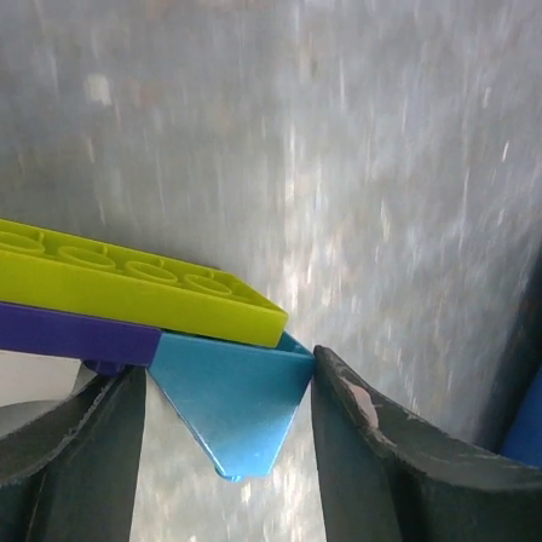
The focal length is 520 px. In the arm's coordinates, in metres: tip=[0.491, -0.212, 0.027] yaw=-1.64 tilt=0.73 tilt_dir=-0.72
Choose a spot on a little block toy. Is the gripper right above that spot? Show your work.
Little block toy: pixel (38, 260)
Spot straight below the gripper: (226, 357)
Offset right in the image ≈ -0.050 m
Offset up in the image ≈ 0.040 m
Image right, in the arm's axes = (cos(yaw), sin(yaw)) = (cos(-1.64), sin(-1.64)) = (-0.069, -0.998)
Image up, in the arm's axes = (-sin(yaw), cos(yaw)) = (0.998, -0.069)
Move = offset right * image right + offset up * image up = -0.050 * (-0.069, -0.998) + 0.040 * (0.998, -0.069) = (0.043, 0.047) m
Goal = tip + move = (0.491, -0.212) + (0.043, 0.047) = (0.534, -0.165) m
Length of the move = sqrt(0.043^2 + 0.047^2) = 0.064 m
Lined up (within 0.02 m)? 0.064 >= 0.02, so no
